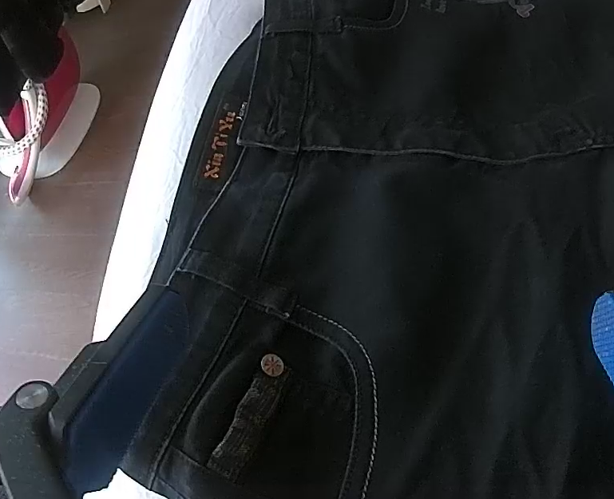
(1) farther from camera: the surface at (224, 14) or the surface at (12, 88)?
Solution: The surface at (12, 88).
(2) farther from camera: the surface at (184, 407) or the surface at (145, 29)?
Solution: The surface at (145, 29).
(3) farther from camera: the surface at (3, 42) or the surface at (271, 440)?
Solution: The surface at (3, 42).
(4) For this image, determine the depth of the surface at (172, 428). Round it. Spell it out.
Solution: Twenty-one centimetres.
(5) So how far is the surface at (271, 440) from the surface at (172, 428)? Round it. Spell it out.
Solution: Five centimetres.
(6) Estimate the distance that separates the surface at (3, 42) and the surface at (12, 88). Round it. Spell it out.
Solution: Nine centimetres.
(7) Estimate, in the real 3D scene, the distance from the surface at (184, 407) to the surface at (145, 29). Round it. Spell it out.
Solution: One hundred forty centimetres.
